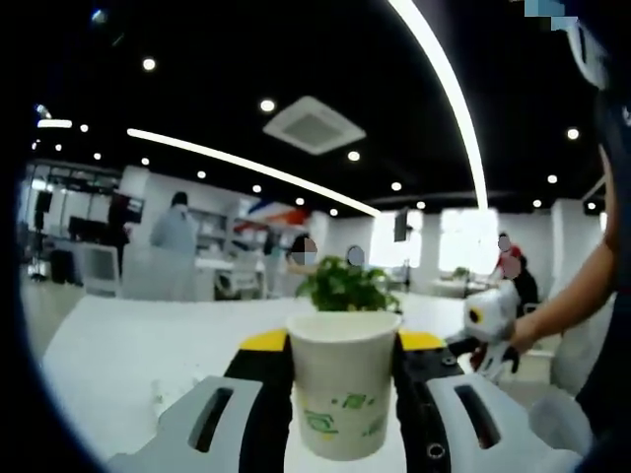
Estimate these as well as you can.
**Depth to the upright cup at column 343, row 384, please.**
~0.076 m

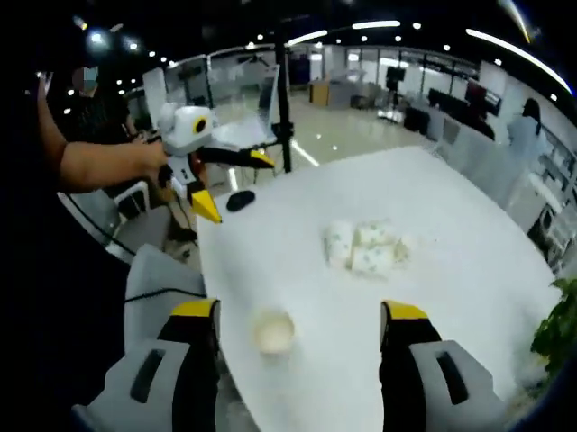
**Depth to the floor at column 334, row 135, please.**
~3.156 m

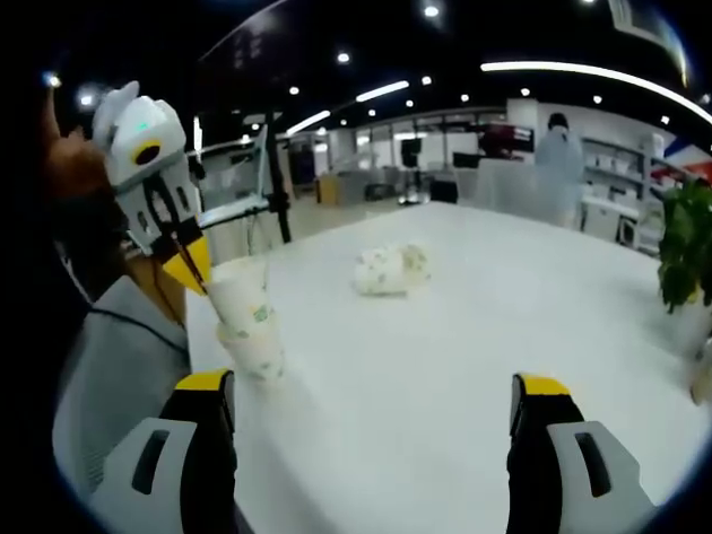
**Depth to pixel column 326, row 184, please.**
~5.270 m

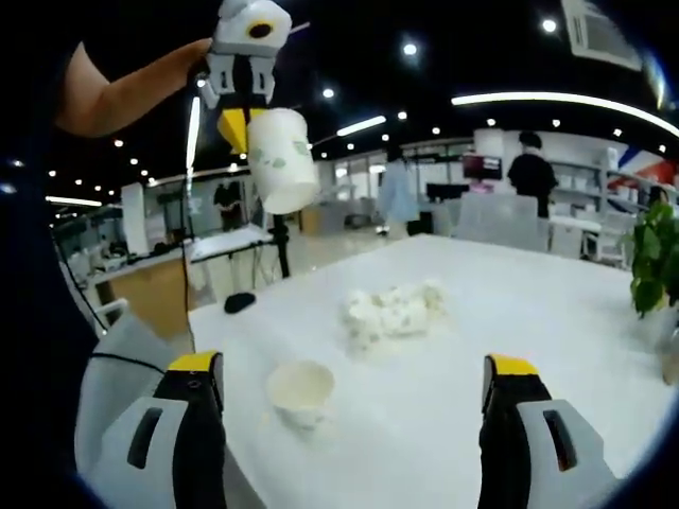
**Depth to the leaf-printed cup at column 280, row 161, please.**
~0.164 m

